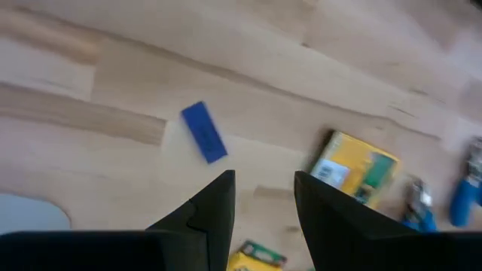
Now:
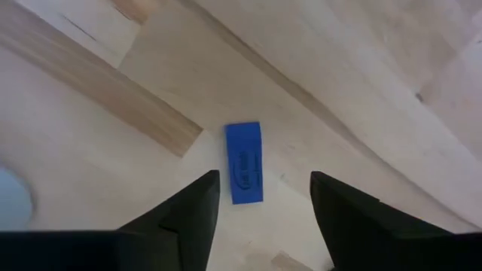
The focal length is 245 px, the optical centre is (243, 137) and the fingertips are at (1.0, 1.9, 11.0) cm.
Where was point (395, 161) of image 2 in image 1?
[307, 93]
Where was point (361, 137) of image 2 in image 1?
[276, 85]
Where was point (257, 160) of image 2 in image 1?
[214, 127]
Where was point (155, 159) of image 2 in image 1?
[141, 153]
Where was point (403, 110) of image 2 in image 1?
[297, 57]
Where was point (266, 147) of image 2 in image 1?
[215, 116]
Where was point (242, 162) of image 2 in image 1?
[202, 132]
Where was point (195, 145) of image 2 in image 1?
[166, 133]
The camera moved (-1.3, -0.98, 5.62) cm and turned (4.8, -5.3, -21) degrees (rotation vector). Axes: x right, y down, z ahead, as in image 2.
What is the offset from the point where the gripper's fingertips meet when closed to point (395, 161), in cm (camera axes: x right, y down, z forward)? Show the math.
Match in image 1: (307, 93)
Lens distortion: small
Without the rotation = (307, 93) rotated by (-4.8, 5.3, 21) degrees = (339, 143)
Shift in x = 339 - 395 = -56 px
Pixels from centre = 339 - 243 = 96 px
Depth = (focal length * move right - pixels from centre * move ahead) / shift = (245 * (-1.3) - 96 * 5.62) / (-56) = (-318.5 - 539.52) / (-56) = -858.02 / (-56) = 15.3 cm
Right of the camera = (x - centre x) * depth / focal length = (395 - 243) * 15.3 / 245 = 9.5 cm
Down from the camera = (y - centre y) * depth / focal length = (161 - 137) * 15.3 / 245 = 1.5 cm
Offset = (right, down, depth) - fingertips = (9.5, 1.5, 15.3) - (1.0, 1.9, 11.0) = (8.5, -0.4, 4.3) cm
Between the fingers? no
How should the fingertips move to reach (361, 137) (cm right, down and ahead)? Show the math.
Match in image 1: (276, 85)
Lens distortion: small
Without the rotation = (276, 85) rotated by (-4.8, 5.3, 21) degrees = (311, 124)
Shift in x = 311 - 361 = -50 px
Pixels from centre = 311 - 243 = 68 px
Depth = (focal length * move right - pixels from centre * move ahead) / shift = (245 * (-1.3) - 68 * 5.62) / (-50) = (-318.5 - 382.16) / (-50) = -700.66 / (-50) = 14.0 cm
Right of the camera = (x - centre x) * depth / focal length = (361 - 243) * 14.0 / 245 = 6.7 cm
Down from the camera = (y - centre y) * depth / focal length = (137 - 137) * 14.0 / 245 = 0.0 cm
Offset = (right, down, depth) - fingertips = (6.7, 0.0, 14.0) - (1.0, 1.9, 11.0) = (5.7, -1.9, 3.0) cm
Between the fingers? no
